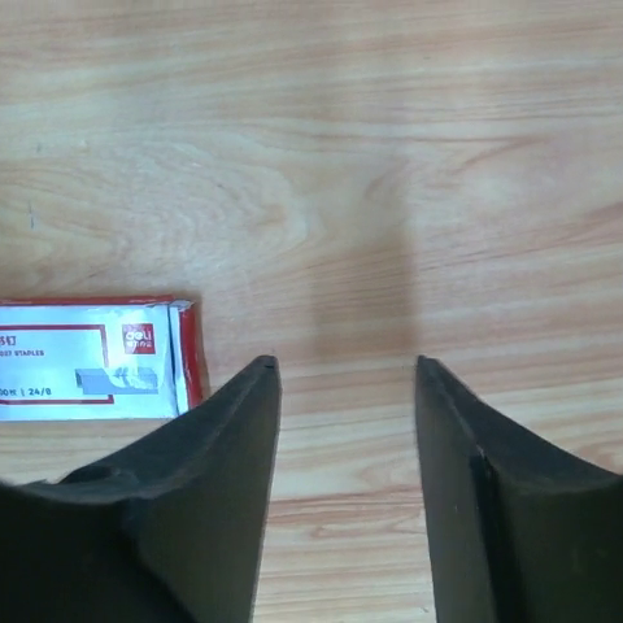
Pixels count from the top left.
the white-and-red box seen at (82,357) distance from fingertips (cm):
8.2
